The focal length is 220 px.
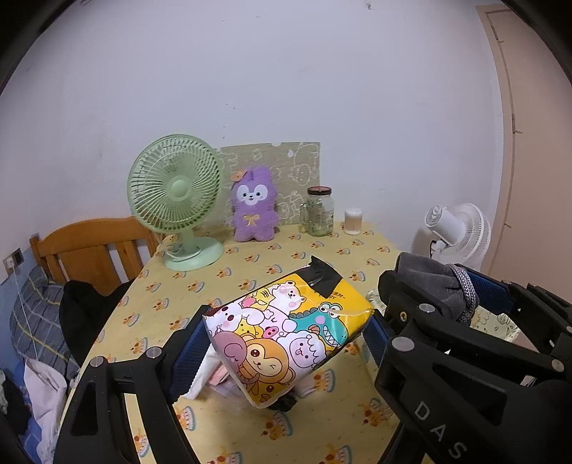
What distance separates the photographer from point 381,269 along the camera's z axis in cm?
48.2

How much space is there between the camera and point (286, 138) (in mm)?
631

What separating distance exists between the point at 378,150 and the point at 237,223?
543 mm

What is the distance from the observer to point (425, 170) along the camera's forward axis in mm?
717

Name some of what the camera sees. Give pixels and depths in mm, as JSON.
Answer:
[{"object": "yellow cartoon-printed tissue pack", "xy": [286, 332], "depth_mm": 92}]

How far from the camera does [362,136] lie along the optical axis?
0.647 metres

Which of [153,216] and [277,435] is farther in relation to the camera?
[153,216]

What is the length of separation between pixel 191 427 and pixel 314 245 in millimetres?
523

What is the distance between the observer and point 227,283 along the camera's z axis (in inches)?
18.14

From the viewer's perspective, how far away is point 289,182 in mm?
696

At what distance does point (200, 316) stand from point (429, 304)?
0.105m

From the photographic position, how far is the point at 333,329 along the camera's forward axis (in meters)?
0.092

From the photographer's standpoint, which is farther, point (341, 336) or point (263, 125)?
point (263, 125)

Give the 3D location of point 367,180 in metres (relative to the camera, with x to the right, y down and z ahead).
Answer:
(0.281, -0.247, 0.718)

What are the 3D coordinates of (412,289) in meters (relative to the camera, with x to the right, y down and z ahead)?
(0.059, 0.019, 0.092)

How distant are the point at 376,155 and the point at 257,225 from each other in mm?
480

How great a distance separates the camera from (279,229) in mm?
719

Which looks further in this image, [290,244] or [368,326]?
[290,244]
